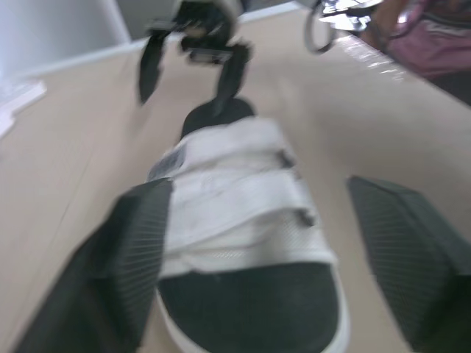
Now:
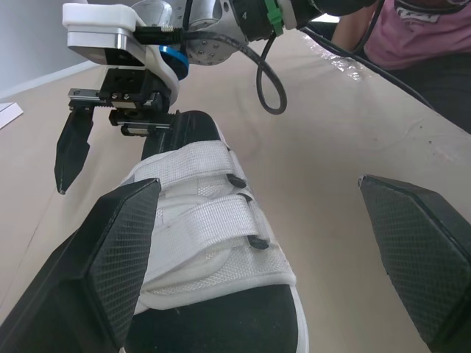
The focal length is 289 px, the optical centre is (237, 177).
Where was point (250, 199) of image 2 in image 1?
moved
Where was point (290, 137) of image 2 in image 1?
[335, 133]
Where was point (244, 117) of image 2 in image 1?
[284, 111]
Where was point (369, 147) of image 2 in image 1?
[422, 148]
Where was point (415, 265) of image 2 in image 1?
on the gripper
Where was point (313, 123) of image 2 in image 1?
[358, 121]
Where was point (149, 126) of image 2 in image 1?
moved
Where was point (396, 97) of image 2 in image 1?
[446, 102]
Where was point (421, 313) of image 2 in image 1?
on the gripper
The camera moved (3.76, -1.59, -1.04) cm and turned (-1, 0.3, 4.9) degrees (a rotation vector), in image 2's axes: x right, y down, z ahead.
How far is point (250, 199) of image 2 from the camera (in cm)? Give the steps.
In image 1: it moved, so can't triangulate
Depth by eye ~ 16.7 cm
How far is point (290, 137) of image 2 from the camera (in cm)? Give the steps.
In image 1: (335, 133)
Lens distortion: small
With the camera's turn undone = (335, 133) rotated by (1, -0.3, -4.9) degrees = (329, 120)
Shift in x = 329 - 290 = 39 px
Pixels from centre = 329 - 237 = 92 px
Depth = (focal length * move right - pixels from centre * move ahead) / shift = (289 * 3.76 - 92 * (-1.04)) / 39 = (1086.64 - (-95.68)) / 39 = 1182.32 / 39 = 30.3 cm
